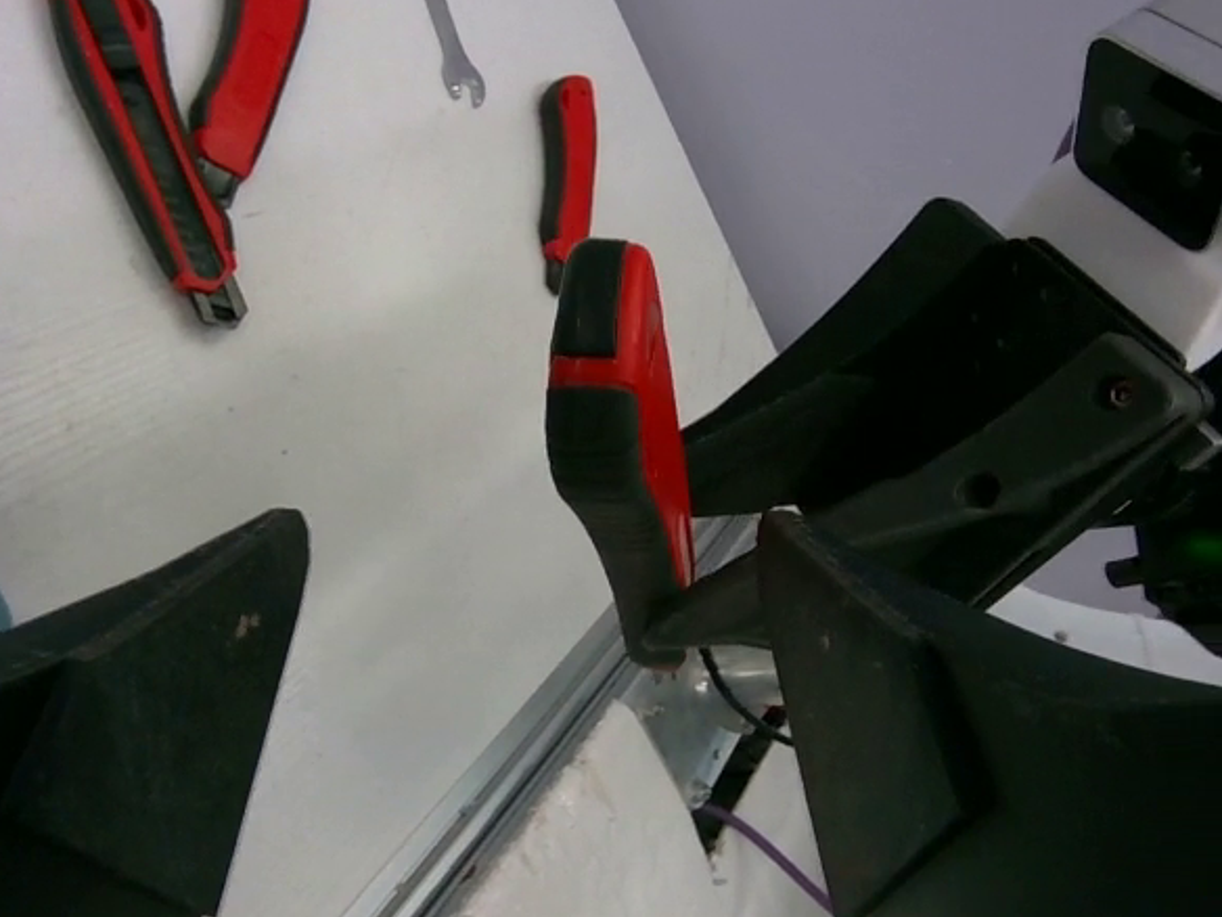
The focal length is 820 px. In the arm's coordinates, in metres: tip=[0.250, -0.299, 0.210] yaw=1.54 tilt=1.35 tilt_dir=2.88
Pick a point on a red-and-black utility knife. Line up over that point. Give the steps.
Red-and-black utility knife: pixel (612, 428)
Going straight down, the gripper lands at: (528, 528)
Gap right in the image ≈ -0.008 m (measured parallel to the ground, though from here the point appears right of the landing spot)
Gap up in the image ≈ 0.010 m
Image right, in the arm's axes = (cos(yaw), sin(yaw)) = (cos(1.54), sin(1.54)) = (0.031, 1.000)
Image up, in the arm's axes = (-sin(yaw), cos(yaw)) = (-1.000, 0.031)
Move = gap right * image right + gap up * image up = -0.008 * (0.031, 1.000) + 0.010 * (-1.000, 0.031) = (-0.010, -0.008) m
New position = tip + move = (0.250, -0.299) + (-0.010, -0.008) = (0.240, -0.307) m
Length of the move = sqrt((-0.010)^2 + (-0.008)^2) = 0.013 m
Lined up to begin with (within 0.02 m)? 0.013 < 0.02, so yes
